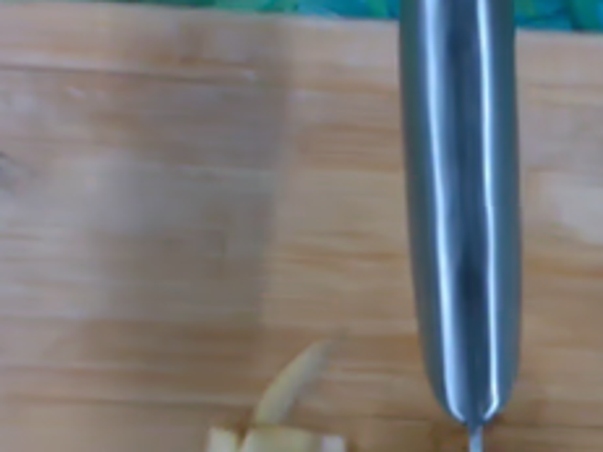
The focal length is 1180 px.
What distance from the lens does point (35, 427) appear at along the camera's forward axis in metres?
0.300

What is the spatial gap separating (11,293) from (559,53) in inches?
5.82

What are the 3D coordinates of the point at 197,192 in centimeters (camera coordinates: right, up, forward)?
(-2.5, 0.8, 30.0)

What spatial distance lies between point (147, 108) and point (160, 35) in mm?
18

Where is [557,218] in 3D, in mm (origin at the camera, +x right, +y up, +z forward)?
(64, 2, 291)

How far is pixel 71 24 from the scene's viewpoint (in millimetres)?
306

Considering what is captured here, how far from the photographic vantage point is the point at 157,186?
301 mm

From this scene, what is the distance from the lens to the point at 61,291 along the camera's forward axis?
0.990ft

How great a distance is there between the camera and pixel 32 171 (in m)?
0.305

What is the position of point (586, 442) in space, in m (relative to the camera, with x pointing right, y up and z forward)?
(0.071, -0.054, 0.287)

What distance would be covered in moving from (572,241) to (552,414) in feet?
0.144

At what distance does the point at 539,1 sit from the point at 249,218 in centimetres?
9.5

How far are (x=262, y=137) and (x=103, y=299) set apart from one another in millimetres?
56

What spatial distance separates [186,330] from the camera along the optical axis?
0.298 m

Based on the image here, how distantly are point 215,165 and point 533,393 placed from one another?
0.097 meters

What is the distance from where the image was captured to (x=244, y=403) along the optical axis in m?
0.295

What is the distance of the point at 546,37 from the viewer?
29.6 cm

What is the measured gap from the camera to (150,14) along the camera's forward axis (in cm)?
30.5
